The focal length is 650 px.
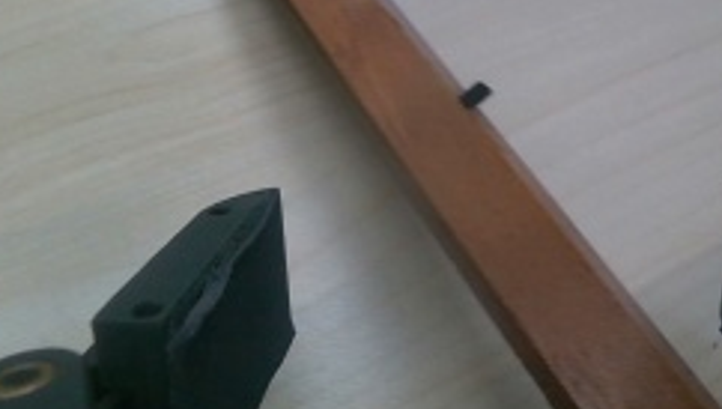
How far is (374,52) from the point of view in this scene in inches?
4.96

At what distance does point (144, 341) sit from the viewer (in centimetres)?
6.6

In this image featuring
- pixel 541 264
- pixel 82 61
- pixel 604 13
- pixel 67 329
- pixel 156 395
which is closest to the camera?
pixel 156 395

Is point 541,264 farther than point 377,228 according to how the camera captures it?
No

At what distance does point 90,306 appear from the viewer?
0.13 m

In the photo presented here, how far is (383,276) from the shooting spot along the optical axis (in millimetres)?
141

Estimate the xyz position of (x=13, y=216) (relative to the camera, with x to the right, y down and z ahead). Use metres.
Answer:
(-0.068, 0.002, 0.138)

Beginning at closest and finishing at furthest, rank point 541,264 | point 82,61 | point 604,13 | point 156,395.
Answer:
point 156,395, point 541,264, point 82,61, point 604,13

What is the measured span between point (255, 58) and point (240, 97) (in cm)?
1.2

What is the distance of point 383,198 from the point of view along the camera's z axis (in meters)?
0.15

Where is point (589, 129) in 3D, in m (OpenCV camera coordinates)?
(0.061, -0.020, 0.166)

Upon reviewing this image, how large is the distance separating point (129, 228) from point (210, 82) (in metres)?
0.04

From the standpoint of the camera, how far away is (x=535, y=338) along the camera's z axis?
0.295 ft

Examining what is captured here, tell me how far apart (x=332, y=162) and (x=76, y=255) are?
5.5 centimetres

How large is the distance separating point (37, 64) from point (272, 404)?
92 mm

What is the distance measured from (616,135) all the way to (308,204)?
0.275 ft

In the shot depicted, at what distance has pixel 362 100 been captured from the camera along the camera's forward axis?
0.12m

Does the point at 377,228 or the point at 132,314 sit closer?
the point at 132,314

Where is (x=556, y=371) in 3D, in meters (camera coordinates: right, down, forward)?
(0.027, 0.023, 0.088)

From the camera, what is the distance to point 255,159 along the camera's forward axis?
0.15 m

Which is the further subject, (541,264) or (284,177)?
(284,177)

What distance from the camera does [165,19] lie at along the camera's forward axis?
16.3cm
